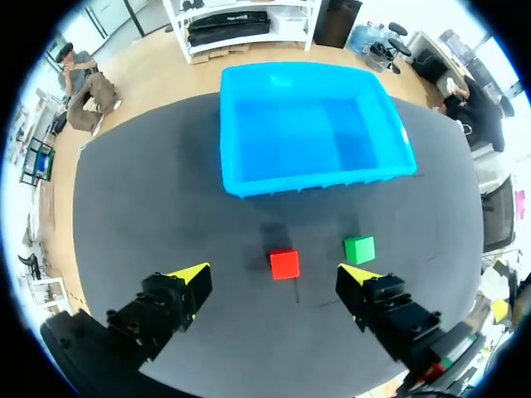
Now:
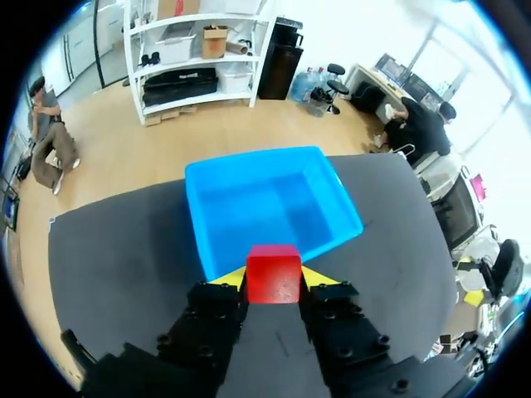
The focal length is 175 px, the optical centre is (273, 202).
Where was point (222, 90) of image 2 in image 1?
[275, 32]
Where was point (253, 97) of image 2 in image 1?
[308, 41]
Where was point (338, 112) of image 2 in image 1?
[398, 72]
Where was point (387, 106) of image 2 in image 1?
[449, 80]
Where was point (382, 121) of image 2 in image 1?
[443, 94]
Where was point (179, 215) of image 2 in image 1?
[212, 124]
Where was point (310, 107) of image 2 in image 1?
[369, 60]
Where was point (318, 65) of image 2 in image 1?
[378, 21]
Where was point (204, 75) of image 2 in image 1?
[255, 17]
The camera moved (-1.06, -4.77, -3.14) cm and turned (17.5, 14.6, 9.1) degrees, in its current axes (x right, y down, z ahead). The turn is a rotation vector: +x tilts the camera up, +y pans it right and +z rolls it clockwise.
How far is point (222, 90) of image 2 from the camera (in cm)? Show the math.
Same point in image 1: (275, 32)
Lens distortion: too large to triangulate
Depth: about 135.8 cm
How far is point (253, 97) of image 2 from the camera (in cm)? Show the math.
Same point in image 1: (308, 41)
Lens distortion: too large to triangulate
Depth: about 148.2 cm
